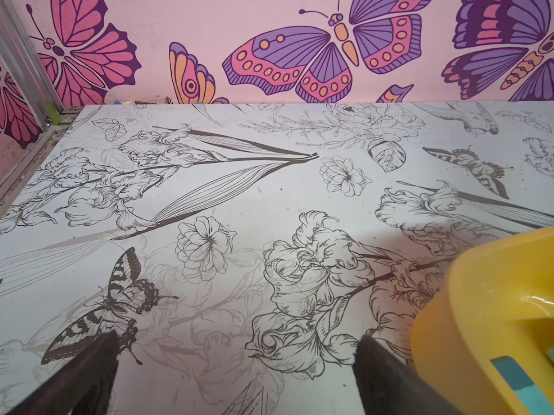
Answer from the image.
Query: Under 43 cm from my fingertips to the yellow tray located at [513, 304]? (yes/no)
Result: yes
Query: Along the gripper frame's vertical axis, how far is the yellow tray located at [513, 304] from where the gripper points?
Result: down 5.2 cm
